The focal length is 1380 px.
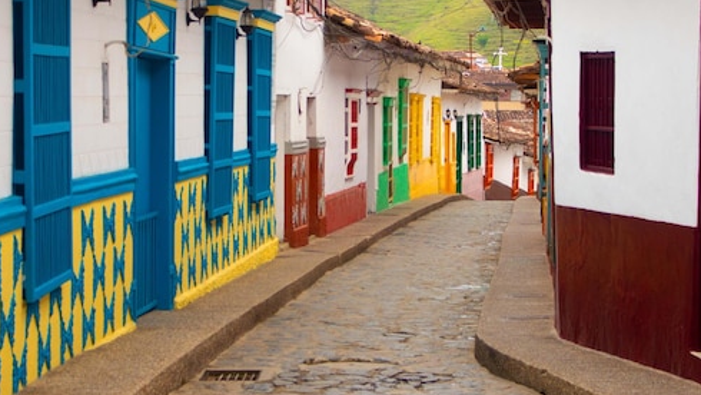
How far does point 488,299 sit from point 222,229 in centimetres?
270

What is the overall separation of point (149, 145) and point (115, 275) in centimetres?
179

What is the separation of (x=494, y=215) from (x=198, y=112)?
52.6ft

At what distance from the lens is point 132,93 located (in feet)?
33.3

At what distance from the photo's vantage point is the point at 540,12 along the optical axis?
1803 cm

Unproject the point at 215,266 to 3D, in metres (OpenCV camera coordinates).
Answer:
(-1.29, 0.66, 13.12)

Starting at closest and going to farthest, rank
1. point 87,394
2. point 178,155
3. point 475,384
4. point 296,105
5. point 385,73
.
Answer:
point 87,394, point 475,384, point 178,155, point 296,105, point 385,73

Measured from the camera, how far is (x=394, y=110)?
27.8 m

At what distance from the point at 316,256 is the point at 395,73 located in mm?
11818

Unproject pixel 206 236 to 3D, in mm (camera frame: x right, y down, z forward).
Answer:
(-1329, 364, 12704)

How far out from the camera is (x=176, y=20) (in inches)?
453

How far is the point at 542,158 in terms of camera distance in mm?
18950

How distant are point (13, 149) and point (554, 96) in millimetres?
4507

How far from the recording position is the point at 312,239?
19.3 meters

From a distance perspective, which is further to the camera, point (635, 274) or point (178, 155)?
point (178, 155)

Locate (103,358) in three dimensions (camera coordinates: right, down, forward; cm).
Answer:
(-159, 103, 883)

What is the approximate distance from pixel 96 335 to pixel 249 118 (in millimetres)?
5685

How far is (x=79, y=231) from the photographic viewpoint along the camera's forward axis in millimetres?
8787

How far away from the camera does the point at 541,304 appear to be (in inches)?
480

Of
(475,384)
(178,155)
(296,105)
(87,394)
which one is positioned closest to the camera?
(87,394)

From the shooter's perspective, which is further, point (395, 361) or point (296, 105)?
point (296, 105)

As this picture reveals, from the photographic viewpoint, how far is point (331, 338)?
37.4 feet
